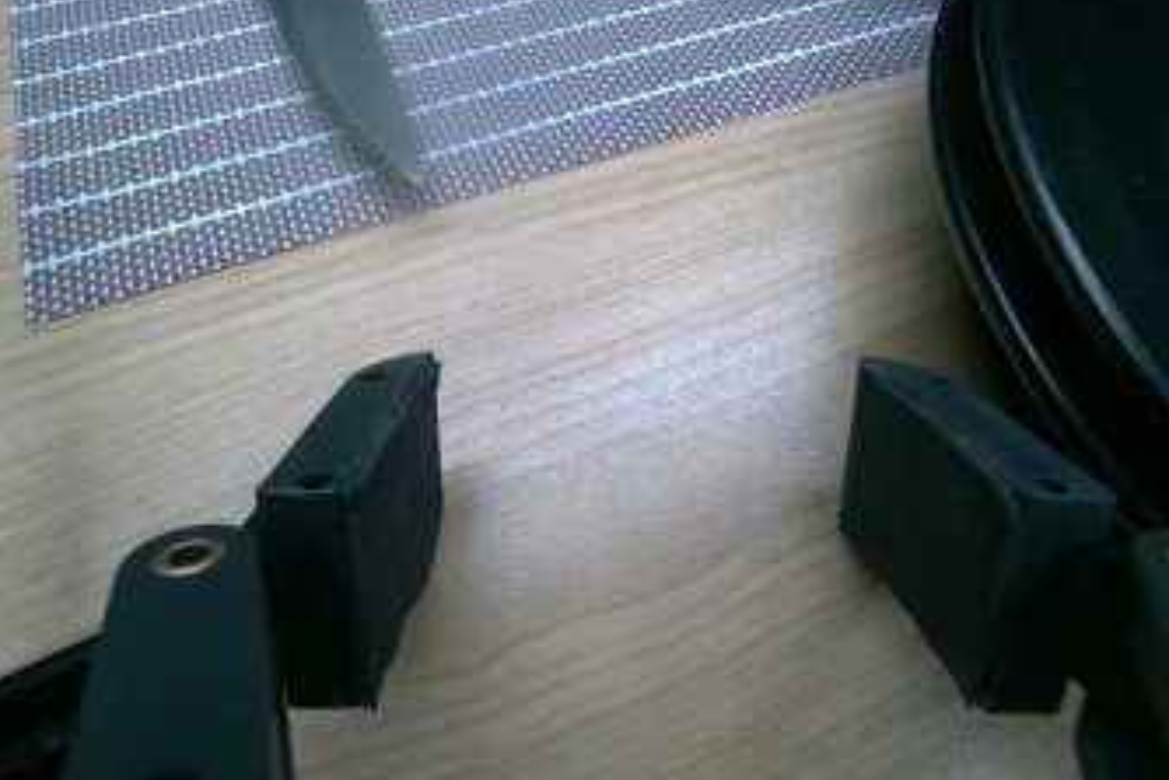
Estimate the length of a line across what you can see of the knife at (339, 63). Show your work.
True span ≈ 1.7 cm
Opposite edges: (308, 78), (381, 44)
Apparent span = sqrt((381 - 308)^2 + (78 - 44)^2) = 81 px
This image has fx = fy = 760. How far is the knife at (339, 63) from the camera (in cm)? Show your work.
Distance from the camera = focal length * true span / apparent span = 760 * 1.7 / 81 = 16.0 cm
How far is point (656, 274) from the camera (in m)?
0.128
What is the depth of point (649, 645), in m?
0.097
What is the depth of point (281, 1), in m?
0.158
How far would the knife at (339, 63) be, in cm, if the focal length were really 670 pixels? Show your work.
Distance from the camera = focal length * true span / apparent span = 670 * 1.7 / 81 = 14.1 cm
